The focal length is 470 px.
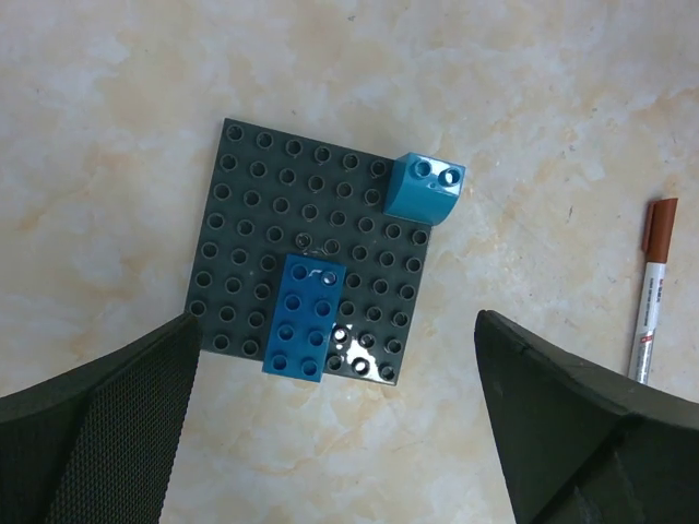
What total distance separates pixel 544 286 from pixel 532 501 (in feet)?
0.704

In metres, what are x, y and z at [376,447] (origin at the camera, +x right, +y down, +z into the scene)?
(0.016, 0.113, 0.288)

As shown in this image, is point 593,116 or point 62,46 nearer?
point 62,46

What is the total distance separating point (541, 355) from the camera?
0.363ft

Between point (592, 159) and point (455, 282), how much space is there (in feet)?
0.383

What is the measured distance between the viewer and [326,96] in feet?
0.885

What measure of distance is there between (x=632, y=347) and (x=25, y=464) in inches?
13.37

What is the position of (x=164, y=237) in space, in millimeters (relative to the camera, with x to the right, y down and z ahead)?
(-103, -14, 260)

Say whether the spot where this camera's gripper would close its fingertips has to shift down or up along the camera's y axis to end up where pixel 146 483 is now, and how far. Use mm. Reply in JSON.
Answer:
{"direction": "down", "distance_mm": 32}

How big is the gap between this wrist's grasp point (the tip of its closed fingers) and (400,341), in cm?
12.9

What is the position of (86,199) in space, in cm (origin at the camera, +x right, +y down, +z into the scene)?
(-14.4, -3.4, 25.3)

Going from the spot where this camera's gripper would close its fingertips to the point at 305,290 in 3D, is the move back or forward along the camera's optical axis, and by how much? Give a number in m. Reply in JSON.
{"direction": "forward", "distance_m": 0.096}

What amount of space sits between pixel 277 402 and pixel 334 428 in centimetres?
3.8

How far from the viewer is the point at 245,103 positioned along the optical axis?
0.862 feet

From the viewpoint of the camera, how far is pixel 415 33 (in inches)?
10.84

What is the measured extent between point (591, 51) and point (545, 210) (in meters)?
0.102

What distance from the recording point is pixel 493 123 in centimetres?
28.6

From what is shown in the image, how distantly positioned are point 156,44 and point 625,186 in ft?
0.964

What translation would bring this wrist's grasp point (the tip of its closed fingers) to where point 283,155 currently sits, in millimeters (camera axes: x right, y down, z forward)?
(-32, -78, 109)

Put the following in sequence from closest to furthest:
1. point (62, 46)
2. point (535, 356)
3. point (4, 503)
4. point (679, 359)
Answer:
point (4, 503) < point (535, 356) < point (62, 46) < point (679, 359)

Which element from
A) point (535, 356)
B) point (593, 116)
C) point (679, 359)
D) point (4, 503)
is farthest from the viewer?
point (679, 359)

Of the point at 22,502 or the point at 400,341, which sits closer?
the point at 22,502

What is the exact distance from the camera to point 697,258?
315 millimetres

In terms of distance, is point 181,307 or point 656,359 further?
point 656,359

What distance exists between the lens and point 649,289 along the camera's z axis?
30.2 cm

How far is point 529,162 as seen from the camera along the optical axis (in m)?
0.292

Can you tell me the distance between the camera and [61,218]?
0.824 feet
